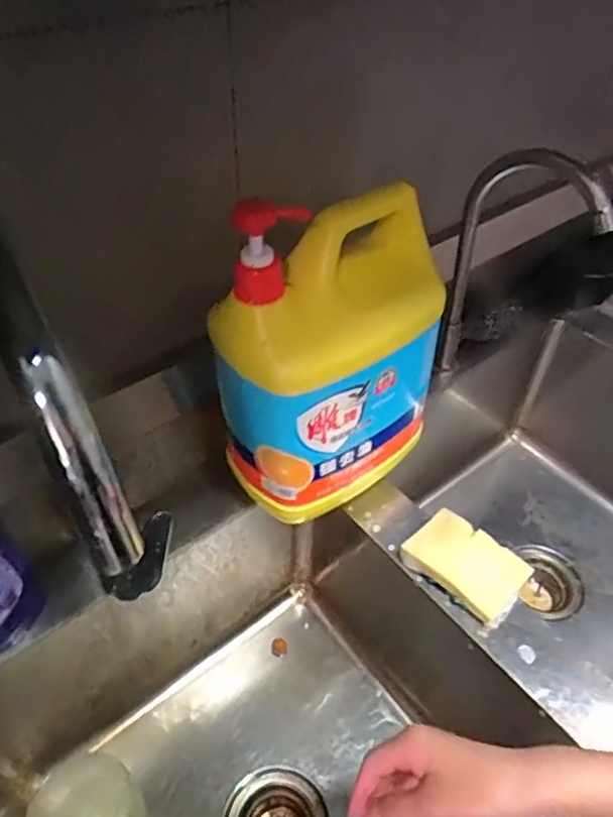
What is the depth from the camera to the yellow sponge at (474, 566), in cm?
56.8
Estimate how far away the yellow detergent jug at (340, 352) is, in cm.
54.0
